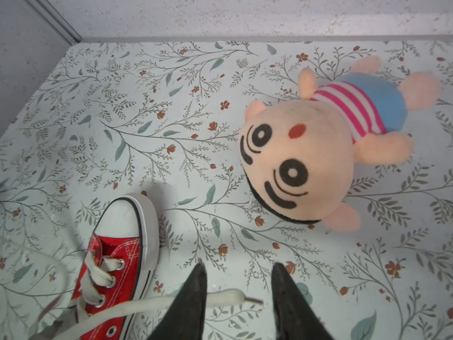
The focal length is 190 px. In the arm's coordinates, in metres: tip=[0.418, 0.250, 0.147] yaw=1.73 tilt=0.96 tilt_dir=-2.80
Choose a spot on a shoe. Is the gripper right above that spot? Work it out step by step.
Shoe: at (120, 262)
Where the gripper would land: (270, 272)
Gap right in the picture: about -0.155 m
Gap up in the picture: about 0.008 m
Picture right, in the arm's axes = (cos(yaw), sin(yaw)) = (cos(1.73), sin(1.73)) = (-0.159, 0.987)
Picture up, in the arm's axes = (-sin(yaw), cos(yaw)) = (-0.987, -0.159)
Move = gap right * picture right + gap up * picture up = -0.155 * (-0.159, 0.987) + 0.008 * (-0.987, -0.159) = (0.017, -0.154) m
Goal = tip + move = (0.418, 0.250) + (0.017, -0.154) = (0.435, 0.096) m
Distance to move = sqrt(0.017^2 + (-0.154)^2) = 0.155 m
Lined up (within 0.02 m)? 0.155 >= 0.02, so no
